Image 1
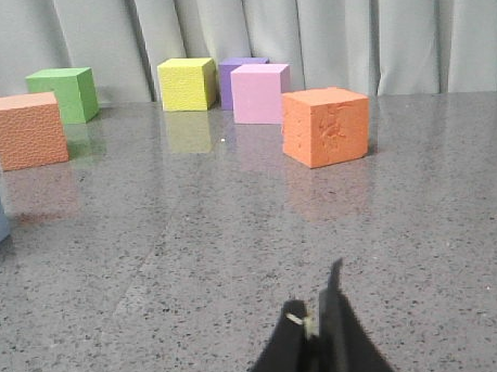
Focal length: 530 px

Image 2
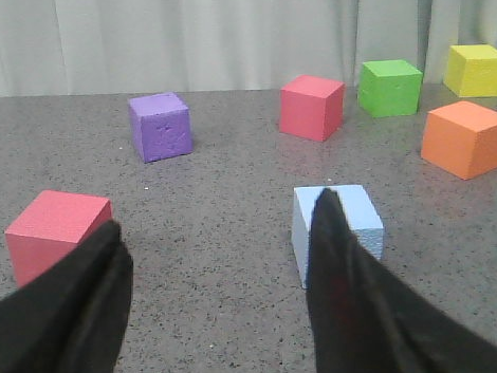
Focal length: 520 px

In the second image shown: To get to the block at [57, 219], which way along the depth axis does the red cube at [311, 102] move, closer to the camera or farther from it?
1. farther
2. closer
2.
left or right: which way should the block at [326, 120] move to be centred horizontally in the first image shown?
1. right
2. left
2.
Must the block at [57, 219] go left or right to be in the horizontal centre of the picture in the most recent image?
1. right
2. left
1.
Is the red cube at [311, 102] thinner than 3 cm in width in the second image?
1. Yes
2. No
2.
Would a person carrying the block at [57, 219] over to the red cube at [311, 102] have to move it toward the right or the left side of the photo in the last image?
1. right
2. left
1.
